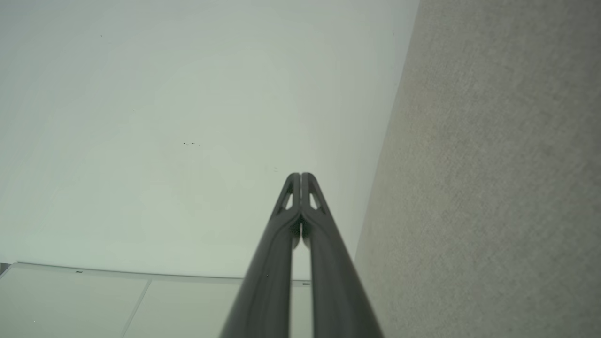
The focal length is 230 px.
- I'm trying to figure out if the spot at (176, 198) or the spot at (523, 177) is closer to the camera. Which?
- the spot at (523, 177)
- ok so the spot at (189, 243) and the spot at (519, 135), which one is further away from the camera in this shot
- That would be the spot at (189, 243).
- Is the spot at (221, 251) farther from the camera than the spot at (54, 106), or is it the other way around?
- The more distant is the spot at (221, 251).
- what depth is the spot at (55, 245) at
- 736mm, roughly.
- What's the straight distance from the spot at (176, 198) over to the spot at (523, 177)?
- About 703mm apart.
